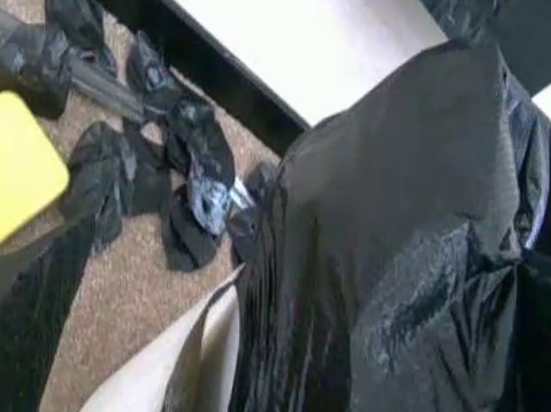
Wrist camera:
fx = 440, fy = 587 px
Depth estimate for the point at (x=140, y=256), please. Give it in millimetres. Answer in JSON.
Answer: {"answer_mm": 386}
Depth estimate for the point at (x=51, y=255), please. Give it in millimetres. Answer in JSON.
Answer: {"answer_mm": 96}
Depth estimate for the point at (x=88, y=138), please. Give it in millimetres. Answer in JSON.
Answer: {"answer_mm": 367}
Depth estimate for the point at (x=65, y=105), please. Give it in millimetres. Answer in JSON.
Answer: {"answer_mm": 350}
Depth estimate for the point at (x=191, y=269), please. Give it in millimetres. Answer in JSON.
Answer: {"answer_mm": 424}
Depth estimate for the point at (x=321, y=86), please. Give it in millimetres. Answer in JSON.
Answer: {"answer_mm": 485}
